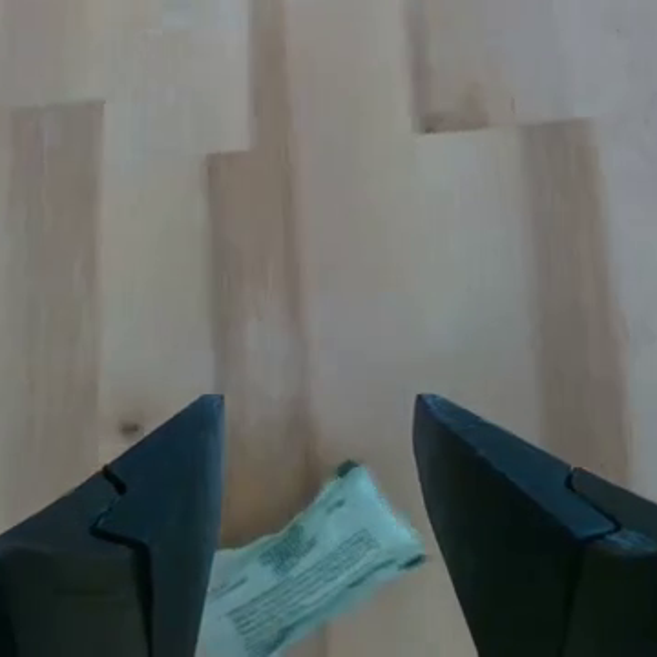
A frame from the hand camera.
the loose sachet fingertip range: 0.049 m
